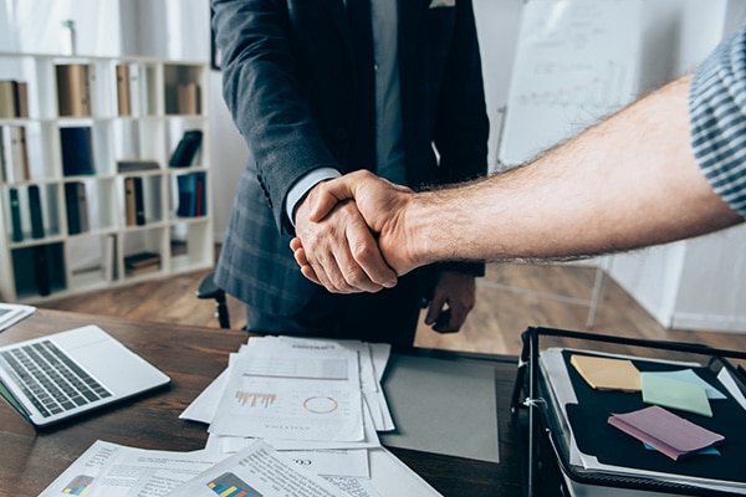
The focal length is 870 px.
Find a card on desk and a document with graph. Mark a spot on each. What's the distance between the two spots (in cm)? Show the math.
Card on desk: pixel (443, 406), depth: about 114.4 cm
Document with graph: pixel (292, 394), depth: about 113.3 cm
Difference in the image plane: about 19.7 cm
Depth difference = 114.4 - 113.3 = 1.1 cm
Total distance = sqrt(difference in the image plane^2 + depth difference^2) = sqrt(19.7^2 + 1.1^2) = 19.7 cm
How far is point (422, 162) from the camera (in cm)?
152.8
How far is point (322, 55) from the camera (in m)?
1.385
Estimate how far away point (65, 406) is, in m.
1.090
